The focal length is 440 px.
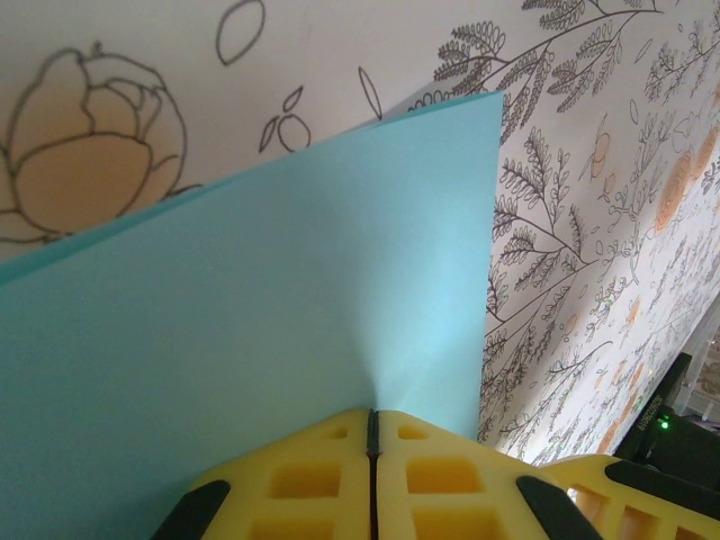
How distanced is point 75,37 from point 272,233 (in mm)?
30

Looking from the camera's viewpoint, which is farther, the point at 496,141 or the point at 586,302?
the point at 586,302

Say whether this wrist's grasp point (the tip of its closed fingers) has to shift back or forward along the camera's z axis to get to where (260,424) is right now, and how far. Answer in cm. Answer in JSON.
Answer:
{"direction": "back", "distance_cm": 2.2}

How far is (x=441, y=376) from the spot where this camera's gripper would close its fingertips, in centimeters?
2.3

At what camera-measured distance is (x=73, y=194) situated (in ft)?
0.14

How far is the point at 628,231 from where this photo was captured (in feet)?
0.59

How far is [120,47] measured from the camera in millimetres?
43

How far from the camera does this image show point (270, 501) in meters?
0.06

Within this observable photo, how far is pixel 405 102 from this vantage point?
0.232ft

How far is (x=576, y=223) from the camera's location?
0.14m

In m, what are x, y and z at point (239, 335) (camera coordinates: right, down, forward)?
(-0.018, 0.009, 0.063)

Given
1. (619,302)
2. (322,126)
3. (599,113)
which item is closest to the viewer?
(322,126)

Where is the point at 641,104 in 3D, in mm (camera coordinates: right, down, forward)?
(91, -54, 142)

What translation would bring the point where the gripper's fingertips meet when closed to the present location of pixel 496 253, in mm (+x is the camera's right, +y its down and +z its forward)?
(31, -39, 15)

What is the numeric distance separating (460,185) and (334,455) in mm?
54

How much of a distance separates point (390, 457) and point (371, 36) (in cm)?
6.4

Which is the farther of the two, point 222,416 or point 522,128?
point 522,128

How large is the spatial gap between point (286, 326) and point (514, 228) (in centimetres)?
6.9

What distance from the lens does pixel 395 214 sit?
0.250 feet

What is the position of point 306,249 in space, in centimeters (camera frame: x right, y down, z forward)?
(-0.9, -0.3, 6.6)

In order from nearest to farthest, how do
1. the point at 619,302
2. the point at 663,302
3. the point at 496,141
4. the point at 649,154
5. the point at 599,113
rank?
the point at 496,141, the point at 599,113, the point at 649,154, the point at 619,302, the point at 663,302

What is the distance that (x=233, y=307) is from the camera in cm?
6.1

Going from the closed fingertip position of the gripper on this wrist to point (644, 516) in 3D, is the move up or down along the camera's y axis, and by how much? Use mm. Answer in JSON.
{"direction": "down", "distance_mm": 28}

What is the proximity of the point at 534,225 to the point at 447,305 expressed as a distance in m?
0.04

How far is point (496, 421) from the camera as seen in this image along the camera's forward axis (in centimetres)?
15.0

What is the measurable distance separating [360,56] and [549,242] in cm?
9.0

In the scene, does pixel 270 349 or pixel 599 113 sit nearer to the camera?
pixel 270 349
